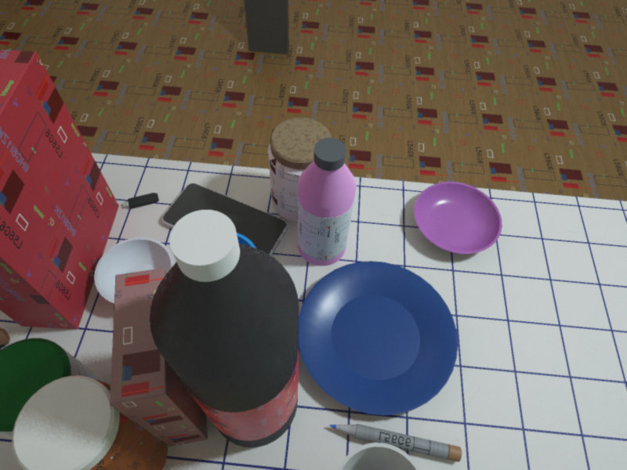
Q: How much extra distance from the camera does the plug near x=141, y=200 have compared with the bottle near x=230, y=329?
A: About 36 cm
Q: Answer this for the image: the surface at x=496, y=329 closer to the camera than the marker near x=402, y=441?
A: Nope
Q: Is the surface at x=324, y=16 at less than 260 cm from the camera?
A: Yep
Q: Which one is closer up, the surface at x=392, y=409 or the surface at x=142, y=320?
A: The surface at x=142, y=320
